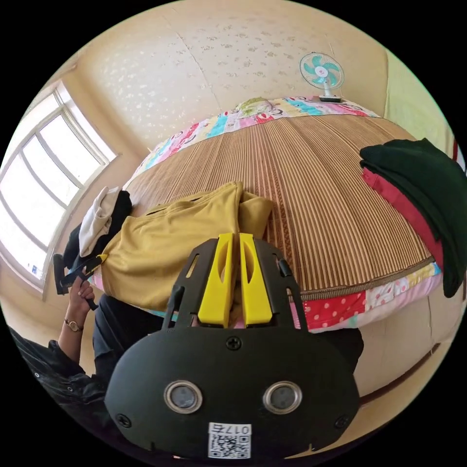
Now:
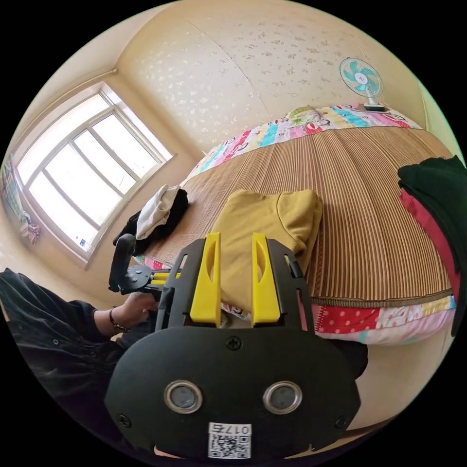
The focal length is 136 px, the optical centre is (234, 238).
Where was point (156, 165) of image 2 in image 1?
[99, 168]
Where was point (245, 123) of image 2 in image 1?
[193, 116]
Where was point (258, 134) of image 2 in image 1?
[206, 127]
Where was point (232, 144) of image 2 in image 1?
[179, 138]
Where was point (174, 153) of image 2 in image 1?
[118, 153]
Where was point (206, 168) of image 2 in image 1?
[151, 165]
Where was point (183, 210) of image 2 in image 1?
[126, 214]
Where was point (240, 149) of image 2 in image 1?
[187, 141]
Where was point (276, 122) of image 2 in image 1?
[225, 114]
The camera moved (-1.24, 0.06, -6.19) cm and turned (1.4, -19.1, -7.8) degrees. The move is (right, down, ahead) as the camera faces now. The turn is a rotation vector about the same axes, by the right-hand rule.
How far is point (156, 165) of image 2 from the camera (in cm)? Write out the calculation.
In image 1: (99, 168)
Lens distortion: too large to triangulate
Depth by eye ~ 182.0 cm
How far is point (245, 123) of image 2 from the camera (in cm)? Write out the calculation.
In image 1: (193, 116)
Lens distortion: too large to triangulate
Depth by eye ~ 137.0 cm
